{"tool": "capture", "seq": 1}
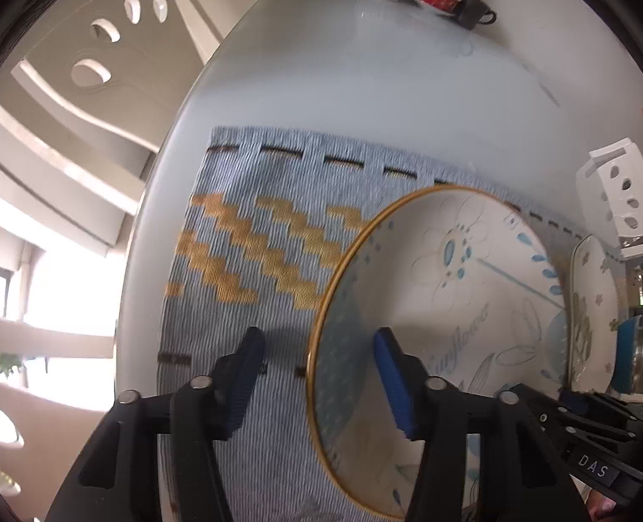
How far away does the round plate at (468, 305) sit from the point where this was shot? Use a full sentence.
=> Measured from the camera, the round plate at (468, 305) is 0.151 m away.
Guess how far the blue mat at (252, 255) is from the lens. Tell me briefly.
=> The blue mat at (252, 255) sits 0.148 m from the camera.
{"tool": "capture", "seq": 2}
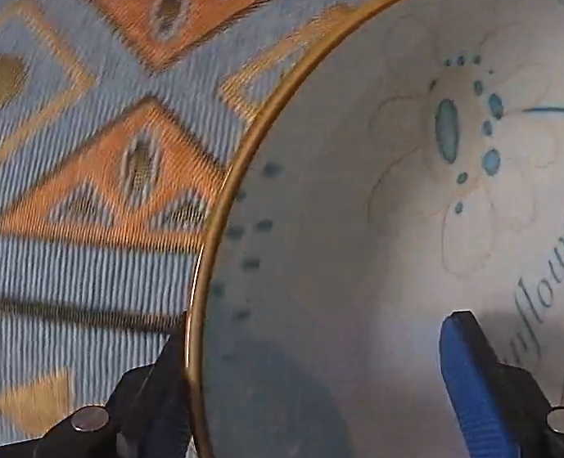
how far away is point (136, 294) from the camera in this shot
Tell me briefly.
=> The camera sees point (136, 294) at a depth of 0.137 m.
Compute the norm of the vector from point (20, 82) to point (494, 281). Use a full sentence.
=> The actual distance between point (20, 82) and point (494, 281) is close to 0.155 m.
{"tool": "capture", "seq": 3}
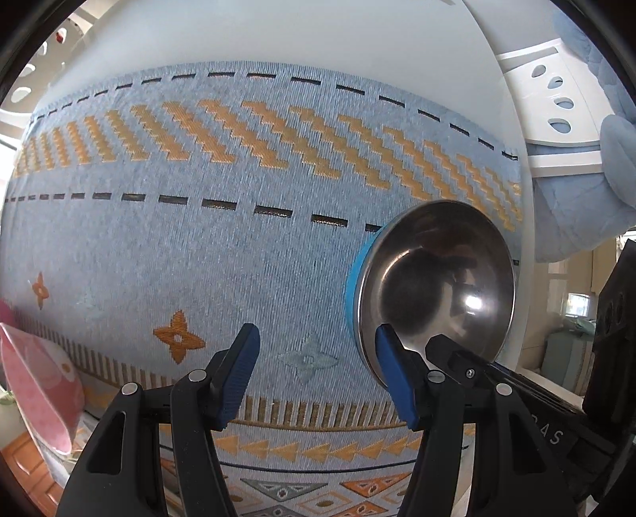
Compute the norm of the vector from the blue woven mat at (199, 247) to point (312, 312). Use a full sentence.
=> The segment joining the blue woven mat at (199, 247) and point (312, 312) has a length of 0.096 m.
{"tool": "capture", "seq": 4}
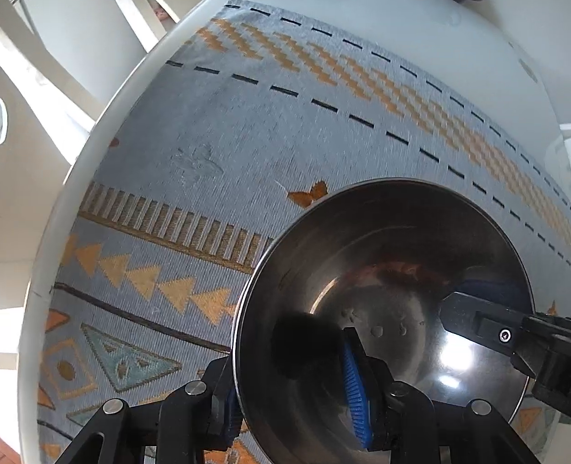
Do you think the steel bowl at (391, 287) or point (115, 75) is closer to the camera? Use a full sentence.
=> Of the steel bowl at (391, 287) and point (115, 75), the one in front from the camera's view is the steel bowl at (391, 287).
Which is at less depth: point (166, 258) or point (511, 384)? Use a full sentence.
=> Comparing point (166, 258) with point (511, 384), the nearer to the camera is point (511, 384).
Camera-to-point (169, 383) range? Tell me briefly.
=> The distance from the camera to point (169, 383) is 0.166 m.
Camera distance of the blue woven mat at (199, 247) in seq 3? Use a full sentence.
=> The blue woven mat at (199, 247) in seq 3 lies at roughly 0.164 m from the camera.
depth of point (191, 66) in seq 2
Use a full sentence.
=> By my estimate, point (191, 66) in seq 2 is 0.142 m from the camera.
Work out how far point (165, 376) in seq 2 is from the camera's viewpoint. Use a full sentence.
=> Looking through the camera, point (165, 376) in seq 2 is about 0.092 m away.
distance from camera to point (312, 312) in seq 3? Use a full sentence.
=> The range from the camera to point (312, 312) in seq 3 is 0.176 m.
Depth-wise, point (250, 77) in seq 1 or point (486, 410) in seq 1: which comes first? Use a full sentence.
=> Of point (250, 77) in seq 1 and point (486, 410) in seq 1, the one in front from the camera's view is point (486, 410) in seq 1.
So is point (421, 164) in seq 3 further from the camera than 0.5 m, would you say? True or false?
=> False.
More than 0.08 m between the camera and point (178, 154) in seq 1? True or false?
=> True.
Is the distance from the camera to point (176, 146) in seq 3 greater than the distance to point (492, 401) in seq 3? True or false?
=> True.
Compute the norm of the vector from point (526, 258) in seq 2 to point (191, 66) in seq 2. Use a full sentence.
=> The Euclidean distance from point (526, 258) in seq 2 to point (191, 66) in seq 2 measures 0.113 m.
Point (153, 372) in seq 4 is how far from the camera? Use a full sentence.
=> The distance between the lens and point (153, 372) in seq 4 is 0.166 m.
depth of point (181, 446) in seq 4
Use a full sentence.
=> Seen from the camera, point (181, 446) in seq 4 lies at a depth of 0.048 m.
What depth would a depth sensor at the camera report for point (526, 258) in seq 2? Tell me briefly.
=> The depth of point (526, 258) in seq 2 is 0.134 m.
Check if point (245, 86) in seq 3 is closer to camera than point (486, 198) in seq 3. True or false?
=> True.
